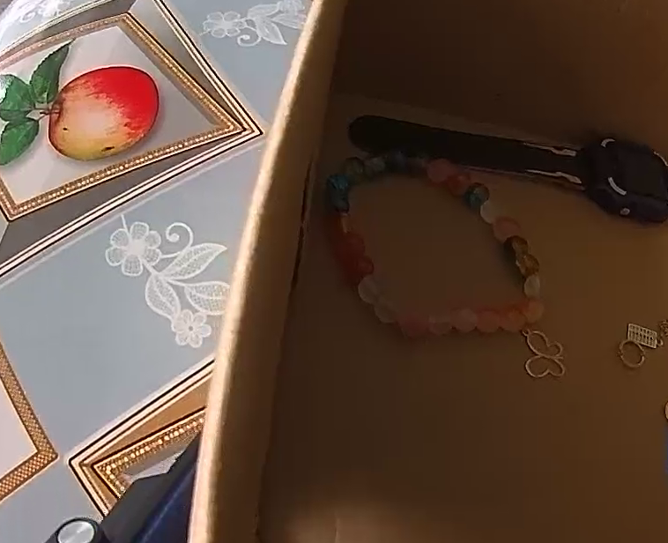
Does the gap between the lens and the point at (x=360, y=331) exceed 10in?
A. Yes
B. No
B. No
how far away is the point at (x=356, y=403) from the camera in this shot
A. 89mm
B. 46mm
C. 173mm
C. 173mm
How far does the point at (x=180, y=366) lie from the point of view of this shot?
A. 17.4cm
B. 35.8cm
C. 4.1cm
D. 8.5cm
A. 17.4cm
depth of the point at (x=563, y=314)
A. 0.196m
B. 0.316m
A. 0.196m
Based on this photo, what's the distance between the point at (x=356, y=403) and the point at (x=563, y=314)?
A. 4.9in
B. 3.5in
B. 3.5in
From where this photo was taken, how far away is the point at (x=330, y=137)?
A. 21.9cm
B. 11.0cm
A. 21.9cm
